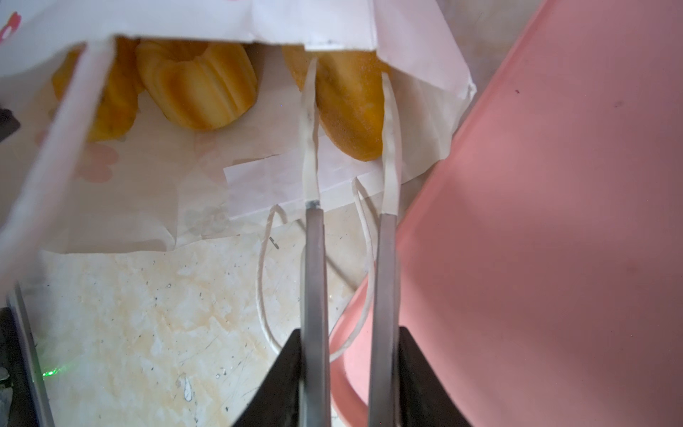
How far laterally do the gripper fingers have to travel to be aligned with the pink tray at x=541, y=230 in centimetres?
right: 11.1 centimetres
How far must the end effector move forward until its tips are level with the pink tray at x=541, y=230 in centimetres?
roughly 5.2 centimetres
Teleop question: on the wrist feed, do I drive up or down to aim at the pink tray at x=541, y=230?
up
